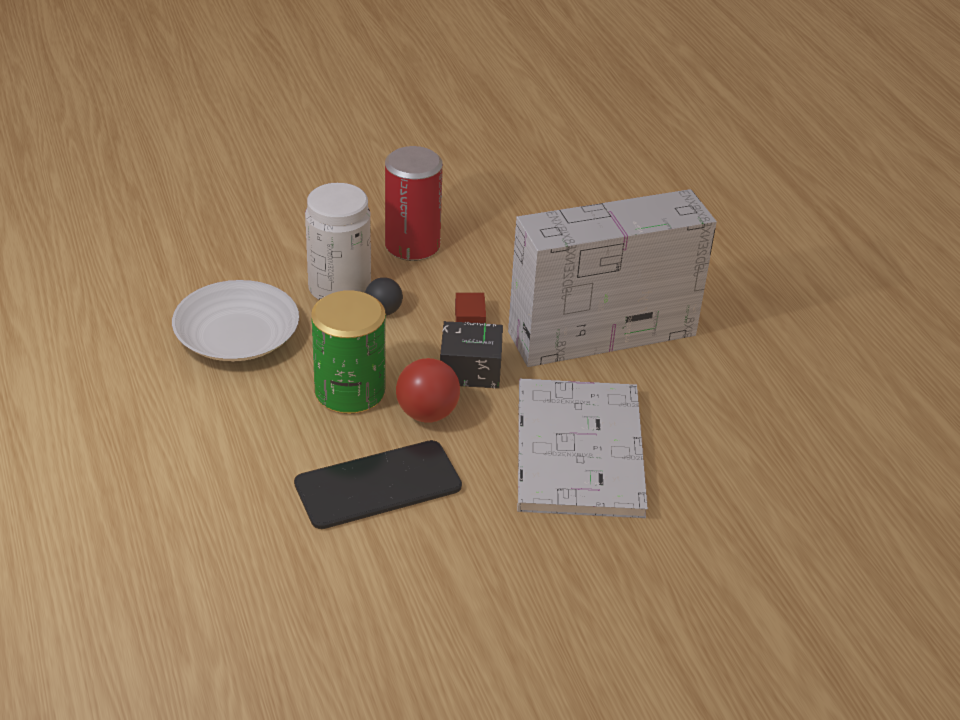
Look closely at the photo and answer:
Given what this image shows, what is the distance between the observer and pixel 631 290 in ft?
5.004

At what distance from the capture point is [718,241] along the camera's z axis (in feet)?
5.725

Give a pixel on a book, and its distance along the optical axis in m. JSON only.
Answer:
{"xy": [580, 449], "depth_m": 1.435}

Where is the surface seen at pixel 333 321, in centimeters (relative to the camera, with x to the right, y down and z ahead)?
(-14.6, -3.8, 142.0)

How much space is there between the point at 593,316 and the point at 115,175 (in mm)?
664

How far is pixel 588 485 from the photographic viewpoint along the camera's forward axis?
4.583ft

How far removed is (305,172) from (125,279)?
0.299 meters

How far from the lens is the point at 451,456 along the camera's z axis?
143.9 centimetres

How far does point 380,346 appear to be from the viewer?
144.3 centimetres

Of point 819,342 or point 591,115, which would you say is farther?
point 591,115

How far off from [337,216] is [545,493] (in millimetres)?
387

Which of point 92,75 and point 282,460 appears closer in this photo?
point 282,460

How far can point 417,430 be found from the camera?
1.465 meters

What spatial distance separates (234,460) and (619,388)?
40.7 centimetres

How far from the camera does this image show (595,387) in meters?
1.508

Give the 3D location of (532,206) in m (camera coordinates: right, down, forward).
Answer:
(0.066, -0.192, 1.785)

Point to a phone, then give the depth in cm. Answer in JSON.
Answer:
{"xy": [376, 484], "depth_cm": 139.3}

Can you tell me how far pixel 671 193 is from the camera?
1.537 meters

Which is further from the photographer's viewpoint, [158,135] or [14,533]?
[158,135]
